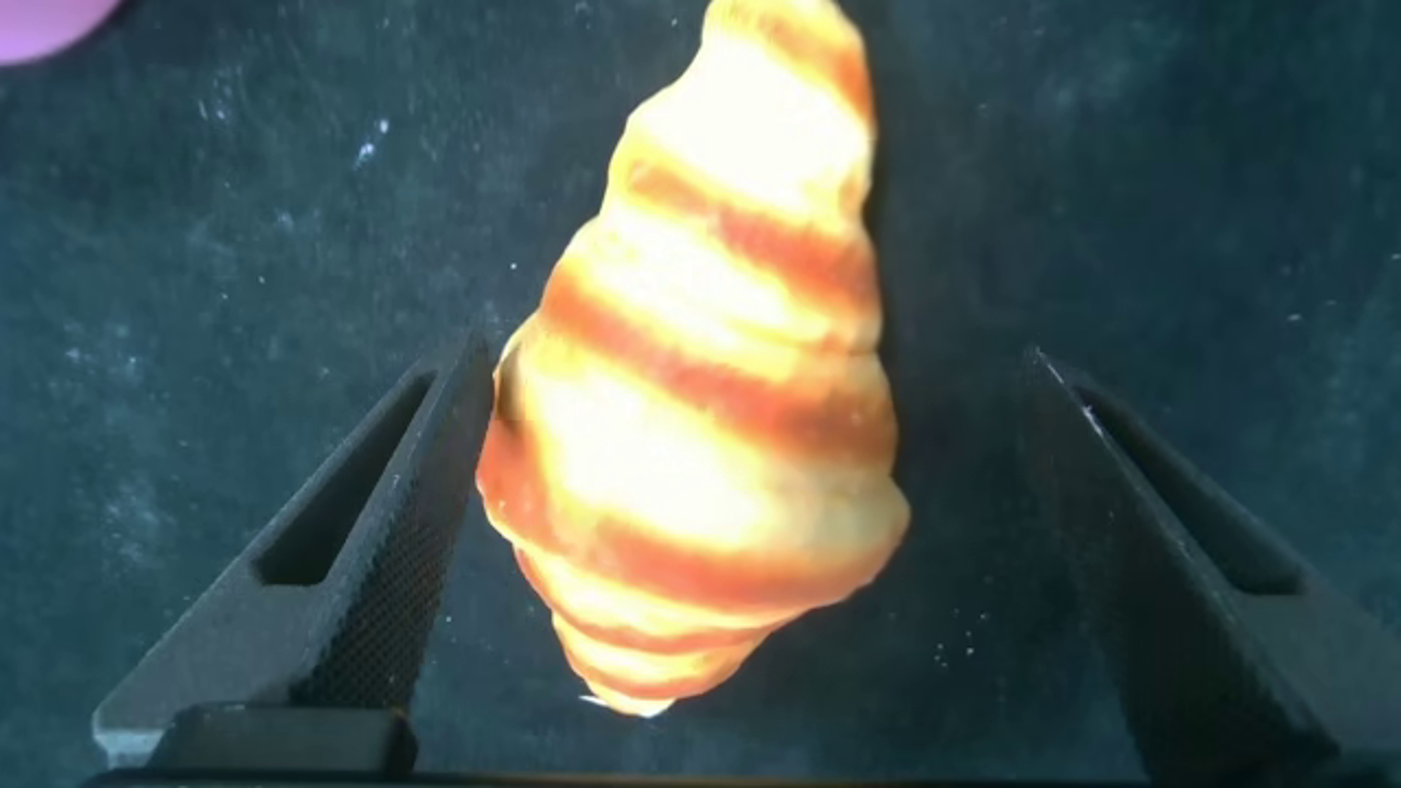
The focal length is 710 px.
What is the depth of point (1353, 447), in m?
0.15
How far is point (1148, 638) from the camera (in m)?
0.09
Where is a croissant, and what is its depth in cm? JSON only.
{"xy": [701, 373], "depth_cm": 11.1}
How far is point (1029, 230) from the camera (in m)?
0.14
